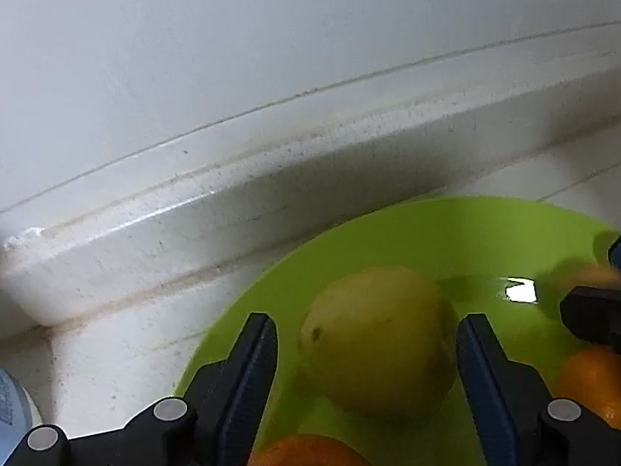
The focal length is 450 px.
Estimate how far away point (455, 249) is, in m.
0.177
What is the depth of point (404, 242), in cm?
17.9
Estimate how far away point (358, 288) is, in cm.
12.3
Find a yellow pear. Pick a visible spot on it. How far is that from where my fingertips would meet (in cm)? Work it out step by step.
Where the fingertips would meet: at (365, 327), depth ≈ 13.1 cm
Yellow pear: at (375, 346), depth ≈ 11.1 cm
Forward = object depth - fingertip depth = 11.1 - 13.1 = -2.0 cm
Right of the fingertips ≈ 0.3 cm
Down from the fingertips ≈ 0.0 cm
Total distance = √(forward² + right² + down²) = √((-2.0)² + 0.3² + 0.0²) = 2.0 cm
